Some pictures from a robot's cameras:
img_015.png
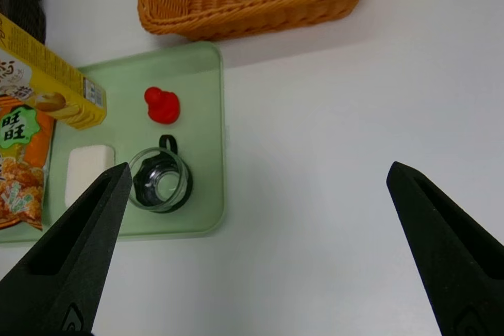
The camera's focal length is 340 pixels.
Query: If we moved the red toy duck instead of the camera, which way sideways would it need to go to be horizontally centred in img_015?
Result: right
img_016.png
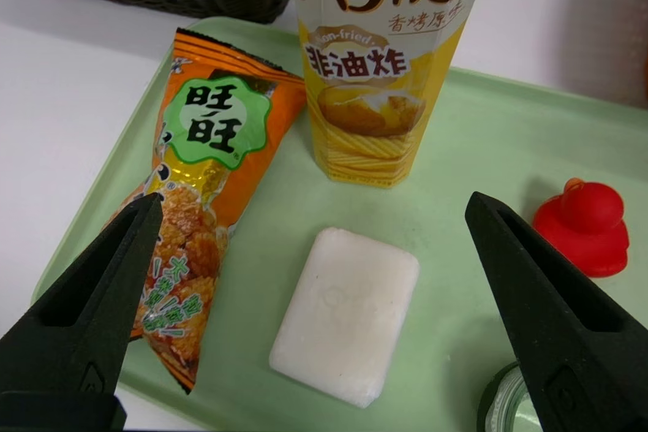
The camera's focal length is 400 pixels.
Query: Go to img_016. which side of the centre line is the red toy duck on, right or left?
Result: right
